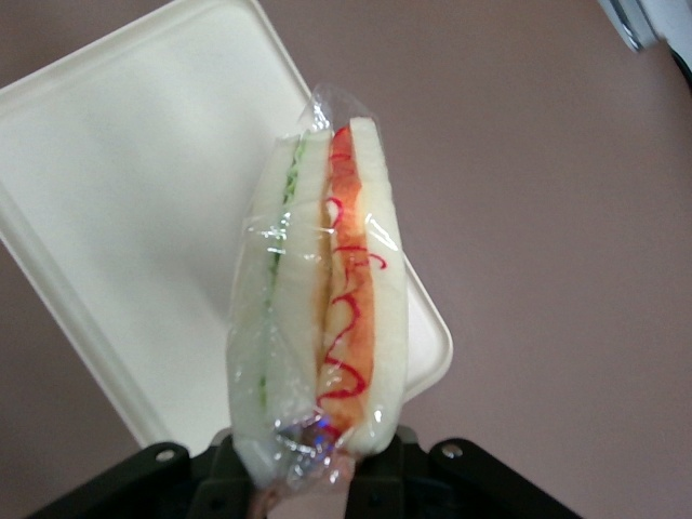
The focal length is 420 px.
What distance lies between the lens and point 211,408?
34.7 centimetres

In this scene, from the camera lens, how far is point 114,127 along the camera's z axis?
1.095ft

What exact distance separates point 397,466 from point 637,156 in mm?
431

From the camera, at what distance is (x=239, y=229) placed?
348 mm

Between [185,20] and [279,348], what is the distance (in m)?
0.341

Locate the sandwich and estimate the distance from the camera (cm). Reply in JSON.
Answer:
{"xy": [325, 314], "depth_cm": 11.7}

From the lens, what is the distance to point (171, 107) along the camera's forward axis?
340 millimetres

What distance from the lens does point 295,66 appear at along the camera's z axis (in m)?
0.354

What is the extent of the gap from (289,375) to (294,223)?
0.049 meters

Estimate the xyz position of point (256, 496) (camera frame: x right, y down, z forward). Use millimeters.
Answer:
(-22, 56, 98)

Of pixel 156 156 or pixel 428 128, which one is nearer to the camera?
pixel 156 156

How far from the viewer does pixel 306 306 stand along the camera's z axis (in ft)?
0.381

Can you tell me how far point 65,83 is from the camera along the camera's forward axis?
1.078 ft

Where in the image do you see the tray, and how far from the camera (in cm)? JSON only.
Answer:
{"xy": [131, 184], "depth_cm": 33.6}

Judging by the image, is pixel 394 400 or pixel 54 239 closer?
pixel 394 400

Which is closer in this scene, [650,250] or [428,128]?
[428,128]

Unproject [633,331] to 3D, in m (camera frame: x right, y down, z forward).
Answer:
(0.275, 0.070, 0.403)

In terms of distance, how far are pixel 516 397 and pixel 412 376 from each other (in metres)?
0.104

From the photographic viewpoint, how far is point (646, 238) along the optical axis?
40.3cm
